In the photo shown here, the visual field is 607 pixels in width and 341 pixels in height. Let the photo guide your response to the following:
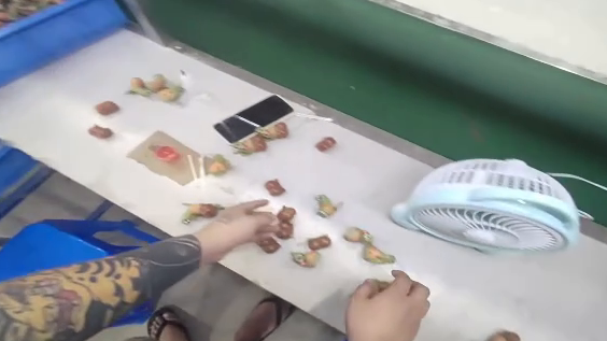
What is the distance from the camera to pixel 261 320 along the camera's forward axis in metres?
1.16

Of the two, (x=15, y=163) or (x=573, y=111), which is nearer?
(x=573, y=111)

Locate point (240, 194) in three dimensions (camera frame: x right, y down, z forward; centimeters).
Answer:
(-11.6, 5.8, 63.0)

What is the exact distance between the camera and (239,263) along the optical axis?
23.33 inches

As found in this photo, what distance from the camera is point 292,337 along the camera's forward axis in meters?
1.14

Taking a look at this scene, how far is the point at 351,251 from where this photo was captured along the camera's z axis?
1.910 ft

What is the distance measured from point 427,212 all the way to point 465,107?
1.169ft

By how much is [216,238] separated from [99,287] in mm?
148

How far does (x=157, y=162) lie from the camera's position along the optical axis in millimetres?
660

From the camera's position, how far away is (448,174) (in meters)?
0.46

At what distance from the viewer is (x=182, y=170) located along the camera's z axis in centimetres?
65.3

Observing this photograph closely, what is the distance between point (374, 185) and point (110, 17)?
29.55 inches

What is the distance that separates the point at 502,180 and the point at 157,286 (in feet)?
1.44

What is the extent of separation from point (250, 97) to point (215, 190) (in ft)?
0.87

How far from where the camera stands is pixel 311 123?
0.67 meters

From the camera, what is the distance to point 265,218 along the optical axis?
510 millimetres

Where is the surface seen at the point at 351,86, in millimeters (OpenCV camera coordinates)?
(104, -240, 718)

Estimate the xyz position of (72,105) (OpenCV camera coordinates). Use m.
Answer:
(-0.468, -0.174, 0.698)

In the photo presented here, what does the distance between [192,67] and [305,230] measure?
0.52 metres
